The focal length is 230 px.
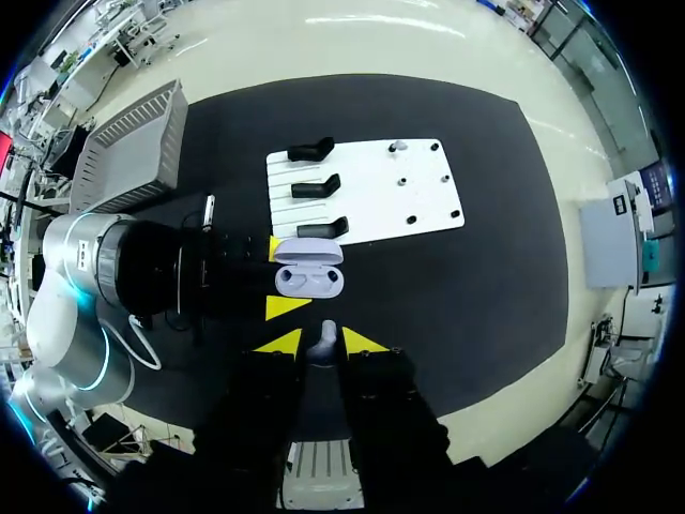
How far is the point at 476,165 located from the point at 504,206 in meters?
0.10

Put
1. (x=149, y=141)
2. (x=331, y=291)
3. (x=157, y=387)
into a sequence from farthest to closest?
(x=149, y=141) → (x=157, y=387) → (x=331, y=291)

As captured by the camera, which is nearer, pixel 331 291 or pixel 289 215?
pixel 331 291

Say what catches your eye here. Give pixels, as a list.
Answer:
- small white earbud (324, 330)

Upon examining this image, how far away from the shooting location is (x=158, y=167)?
25.4 cm

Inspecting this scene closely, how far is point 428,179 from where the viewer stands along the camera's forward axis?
1.066ft

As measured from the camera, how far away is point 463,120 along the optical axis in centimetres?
34.9

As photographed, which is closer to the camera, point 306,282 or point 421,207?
point 306,282

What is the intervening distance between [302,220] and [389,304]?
0.17 m

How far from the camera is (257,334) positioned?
30.2 cm

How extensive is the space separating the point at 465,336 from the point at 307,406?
0.911 ft

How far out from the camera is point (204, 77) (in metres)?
0.37

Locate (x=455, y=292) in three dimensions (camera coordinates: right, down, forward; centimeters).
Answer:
(19.8, 6.8, 31.4)

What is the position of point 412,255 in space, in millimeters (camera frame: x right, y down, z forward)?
(122, 8, 318)

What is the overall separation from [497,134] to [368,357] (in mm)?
533

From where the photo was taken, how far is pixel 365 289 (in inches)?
12.28

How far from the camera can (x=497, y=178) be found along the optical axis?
337 millimetres

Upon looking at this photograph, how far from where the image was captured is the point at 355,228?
0.32 metres
